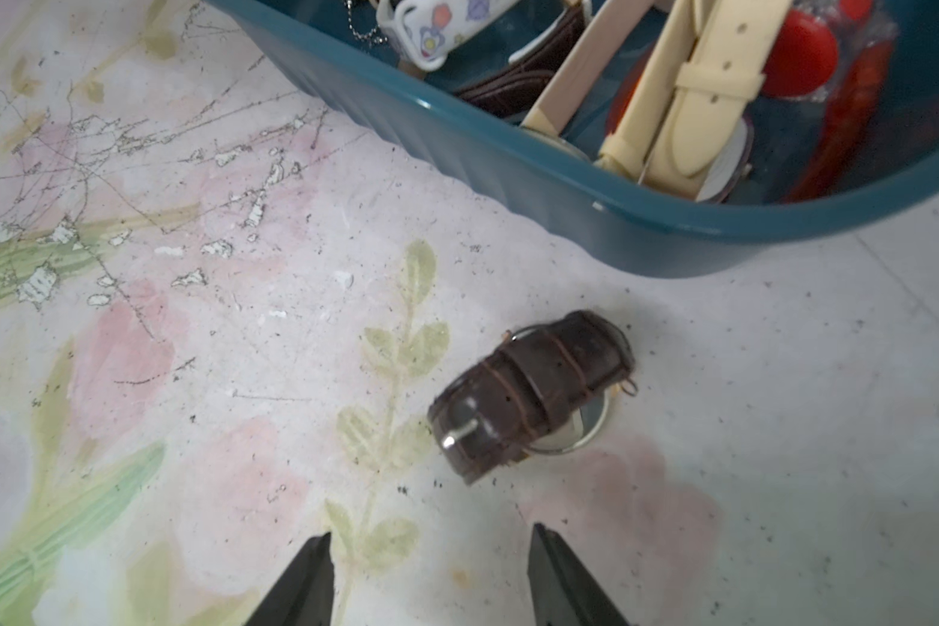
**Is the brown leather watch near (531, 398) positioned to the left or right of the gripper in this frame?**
right

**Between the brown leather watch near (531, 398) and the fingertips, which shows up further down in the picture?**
the fingertips

